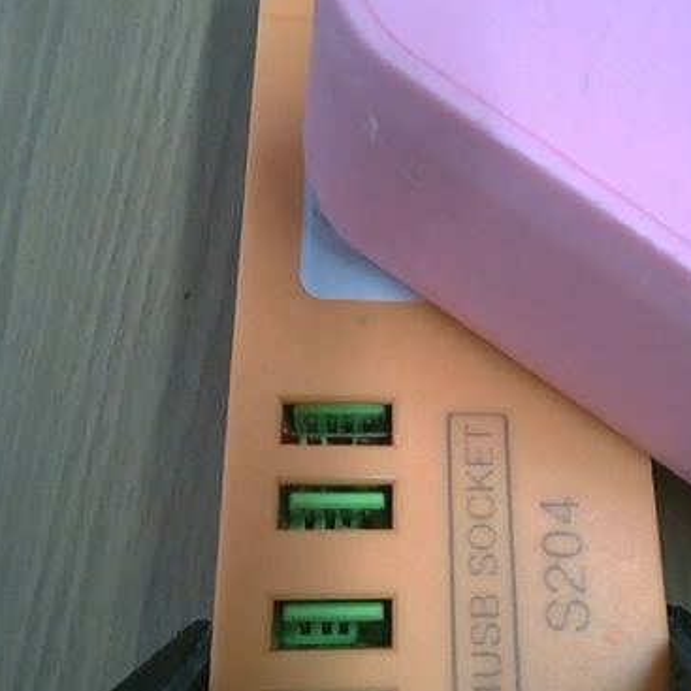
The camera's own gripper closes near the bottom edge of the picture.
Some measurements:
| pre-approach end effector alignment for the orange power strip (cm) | left: 0.1 / up: 1.1 |
